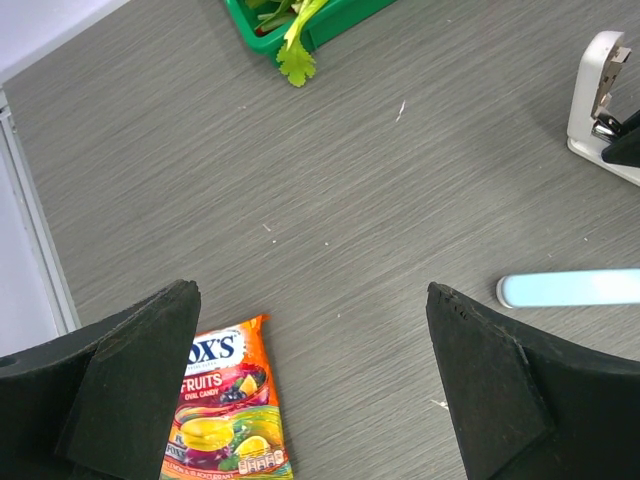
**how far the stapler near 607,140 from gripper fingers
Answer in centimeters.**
32.8

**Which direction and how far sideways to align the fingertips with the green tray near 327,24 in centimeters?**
right 1.3

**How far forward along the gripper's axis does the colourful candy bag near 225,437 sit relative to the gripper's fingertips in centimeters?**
1.1

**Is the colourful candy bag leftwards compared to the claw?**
Yep.

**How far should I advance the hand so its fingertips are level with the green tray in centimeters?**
35.4

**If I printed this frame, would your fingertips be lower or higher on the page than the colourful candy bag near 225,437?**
Higher.

